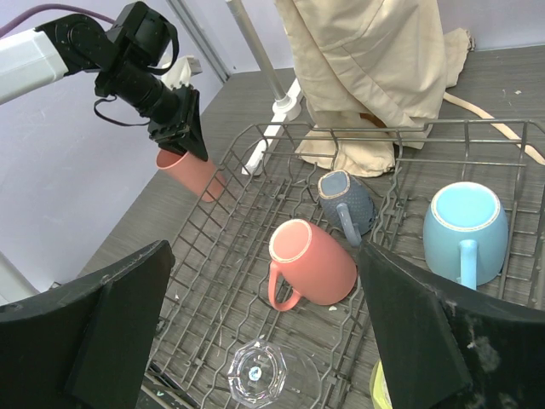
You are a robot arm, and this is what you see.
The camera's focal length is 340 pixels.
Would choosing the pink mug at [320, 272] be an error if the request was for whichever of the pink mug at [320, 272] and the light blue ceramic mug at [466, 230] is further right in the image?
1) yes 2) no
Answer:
1) yes
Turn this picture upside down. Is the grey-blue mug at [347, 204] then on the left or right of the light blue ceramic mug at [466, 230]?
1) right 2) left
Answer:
1) right
